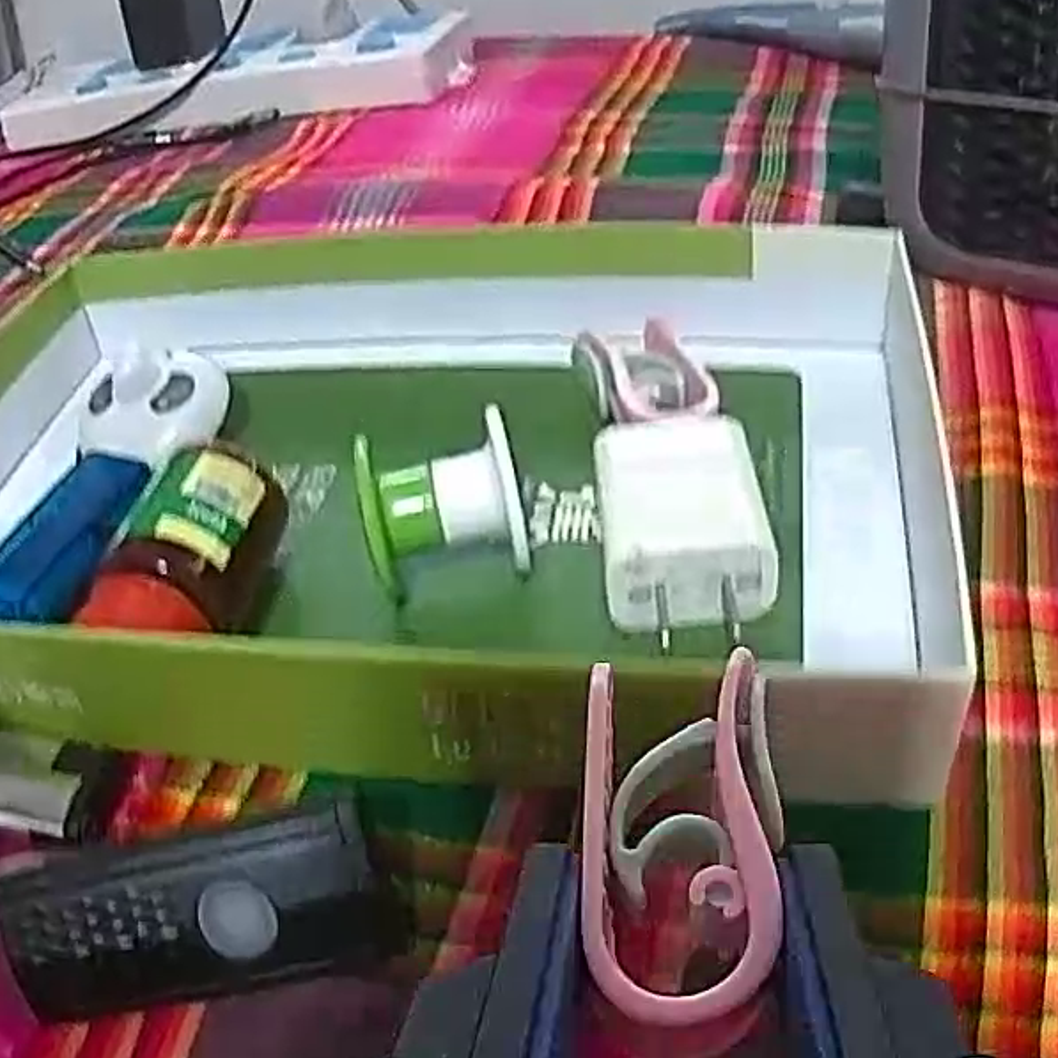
**Copying the photo's arrangement of the white charger and the black remote onto a shelf, which side would the black remote occupy, left or right?**
left

**Which would be the incorrect pick if the instruction was 'take the one on the left in this view', the black remote or the pink clip?**
the pink clip

**If someone wrongly assumed the pink clip and the white charger were equally far from the camera, would they overestimate or underestimate how big the white charger is compared with the pink clip?**
underestimate

